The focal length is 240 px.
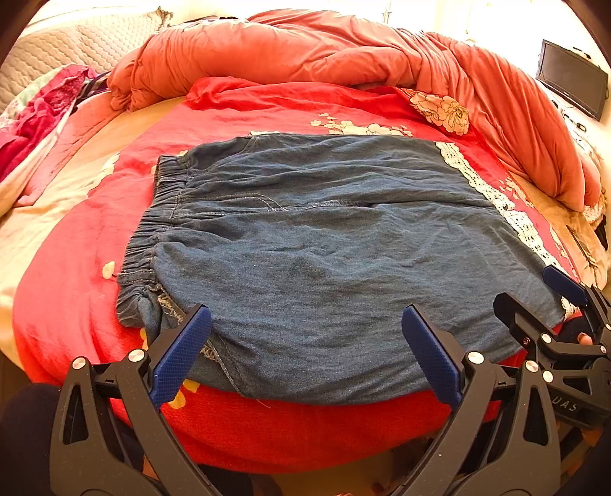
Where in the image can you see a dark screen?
[571,78]

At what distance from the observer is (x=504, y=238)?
213mm

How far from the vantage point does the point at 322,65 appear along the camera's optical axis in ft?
1.536

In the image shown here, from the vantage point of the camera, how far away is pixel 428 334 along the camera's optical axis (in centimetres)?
8.1

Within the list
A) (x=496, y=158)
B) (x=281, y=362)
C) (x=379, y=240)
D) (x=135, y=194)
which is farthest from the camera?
(x=496, y=158)

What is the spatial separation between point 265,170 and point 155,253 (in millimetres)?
154

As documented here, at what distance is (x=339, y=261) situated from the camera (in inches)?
6.76

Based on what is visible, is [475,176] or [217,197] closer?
[217,197]

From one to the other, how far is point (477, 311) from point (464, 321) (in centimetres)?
2.0

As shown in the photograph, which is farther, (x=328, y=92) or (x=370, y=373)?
(x=328, y=92)

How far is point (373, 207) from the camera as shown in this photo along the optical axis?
22.6 cm

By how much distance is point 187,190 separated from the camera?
208 mm

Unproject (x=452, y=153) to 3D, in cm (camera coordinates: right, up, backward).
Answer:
(29.6, 18.0, -38.0)

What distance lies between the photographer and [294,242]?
0.187m

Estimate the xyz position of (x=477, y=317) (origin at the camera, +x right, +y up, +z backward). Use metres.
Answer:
(0.137, -0.059, -0.143)

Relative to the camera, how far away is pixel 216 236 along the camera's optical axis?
17.7 cm

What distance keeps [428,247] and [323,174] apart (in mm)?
135

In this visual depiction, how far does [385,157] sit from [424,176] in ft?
0.215
